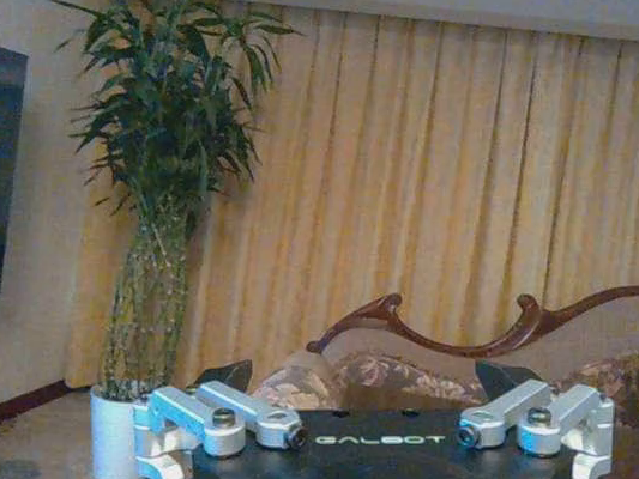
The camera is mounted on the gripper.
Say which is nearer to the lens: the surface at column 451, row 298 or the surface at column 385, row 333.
The surface at column 385, row 333
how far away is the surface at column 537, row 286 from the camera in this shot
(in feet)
7.9 feet
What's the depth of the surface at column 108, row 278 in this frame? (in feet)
9.0 feet
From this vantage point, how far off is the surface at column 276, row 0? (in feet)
8.5 feet
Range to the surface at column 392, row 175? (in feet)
8.4 feet
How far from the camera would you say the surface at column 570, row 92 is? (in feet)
8.1 feet
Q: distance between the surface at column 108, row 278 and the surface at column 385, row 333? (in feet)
5.5 feet
